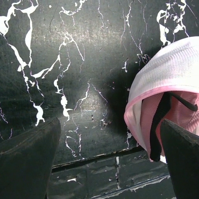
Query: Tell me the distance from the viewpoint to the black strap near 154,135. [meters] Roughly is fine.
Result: Around 0.19 meters.
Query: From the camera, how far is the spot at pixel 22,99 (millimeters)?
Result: About 228 millimeters.
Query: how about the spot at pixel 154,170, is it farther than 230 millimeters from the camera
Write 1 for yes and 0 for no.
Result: 1
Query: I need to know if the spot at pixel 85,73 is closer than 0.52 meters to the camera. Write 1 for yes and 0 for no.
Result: 1
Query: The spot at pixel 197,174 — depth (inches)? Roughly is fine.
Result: Estimated at 3 inches.
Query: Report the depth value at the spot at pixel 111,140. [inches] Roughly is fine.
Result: I'd say 11 inches.
